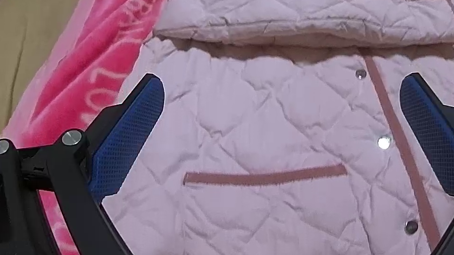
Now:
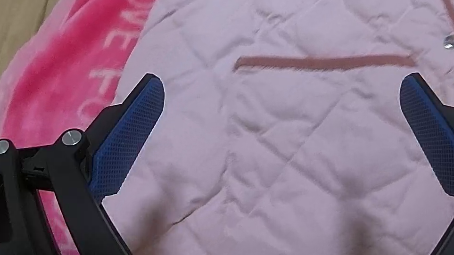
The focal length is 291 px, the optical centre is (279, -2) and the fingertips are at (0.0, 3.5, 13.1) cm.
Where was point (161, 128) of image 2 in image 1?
[128, 233]
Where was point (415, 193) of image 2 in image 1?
out of view
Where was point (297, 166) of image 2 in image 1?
out of view
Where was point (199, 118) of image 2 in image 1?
[157, 227]
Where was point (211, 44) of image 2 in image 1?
[161, 160]
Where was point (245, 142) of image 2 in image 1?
[197, 244]
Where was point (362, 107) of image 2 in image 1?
[292, 218]
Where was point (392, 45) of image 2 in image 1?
[324, 155]
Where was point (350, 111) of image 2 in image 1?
[281, 223]
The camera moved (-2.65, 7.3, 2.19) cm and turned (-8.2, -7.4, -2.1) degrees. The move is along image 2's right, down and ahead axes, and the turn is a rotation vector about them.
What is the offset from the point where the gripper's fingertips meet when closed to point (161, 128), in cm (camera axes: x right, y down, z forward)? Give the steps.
Same point in image 1: (128, 233)
Lens distortion: too large to triangulate
Depth ≈ 16.4 cm
Right of the camera ≈ -7.7 cm
Down from the camera ≈ 8.5 cm
Offset = (right, down, depth) - fingertips = (-7.7, 8.5, 16.4) - (0.0, 3.5, 13.1) = (-7.7, 5.0, 3.3) cm
Would closing now pinch that exact spot? no
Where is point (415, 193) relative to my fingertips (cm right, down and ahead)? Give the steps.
Same point in image 1: out of view, so can't triangulate
Depth ≈ 13.7 cm
Right of the camera ≈ 8.5 cm
Down from the camera ≈ 12.3 cm
Offset = (right, down, depth) - fingertips = (8.5, 12.3, 13.7) - (0.0, 3.5, 13.1) = (8.5, 8.8, 0.6) cm
Would closing now pinch that exact spot? no
